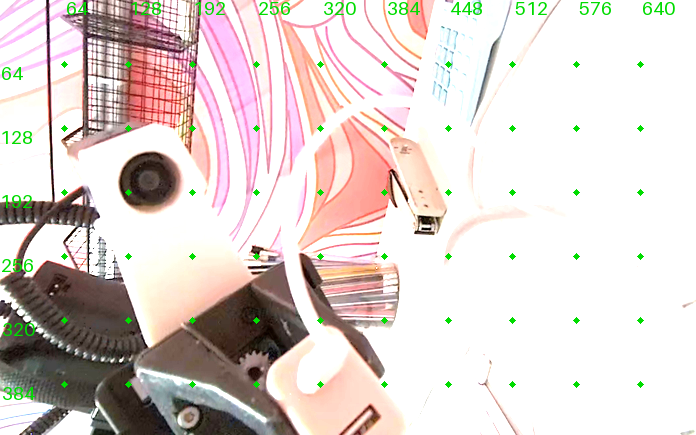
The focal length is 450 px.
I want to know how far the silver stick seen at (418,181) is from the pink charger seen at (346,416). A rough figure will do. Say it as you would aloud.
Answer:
Thirty-six centimetres
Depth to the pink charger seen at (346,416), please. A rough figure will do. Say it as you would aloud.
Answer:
Fourteen centimetres
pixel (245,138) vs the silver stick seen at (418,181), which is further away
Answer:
Pixel (245,138)
